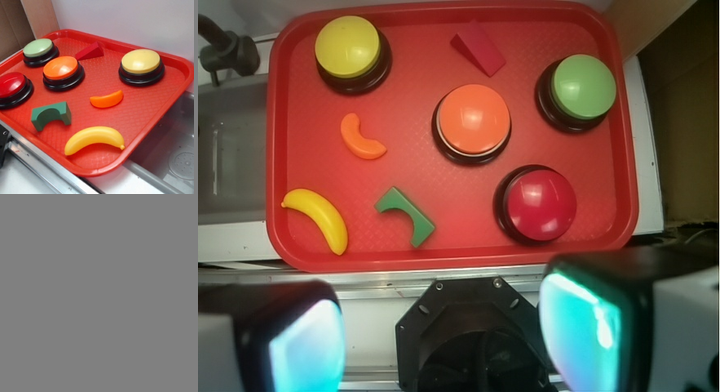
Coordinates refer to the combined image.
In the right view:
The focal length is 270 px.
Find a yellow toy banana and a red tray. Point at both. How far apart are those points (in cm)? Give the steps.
Yellow toy banana: at (318, 218), depth ≈ 27.2 cm
Red tray: at (443, 256), depth ≈ 28.7 cm
Offset across the image ≈ 13.4 cm
Depth offset = 28.7 - 27.2 = 1.5 cm
Total distance = √(offset across the image² + depth offset²) = √(13.4² + 1.5²) = 13.5 cm
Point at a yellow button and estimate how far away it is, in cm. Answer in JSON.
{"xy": [350, 51], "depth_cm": 27.9}
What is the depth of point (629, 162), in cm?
29.4
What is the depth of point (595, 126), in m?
0.304
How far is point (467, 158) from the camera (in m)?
0.288
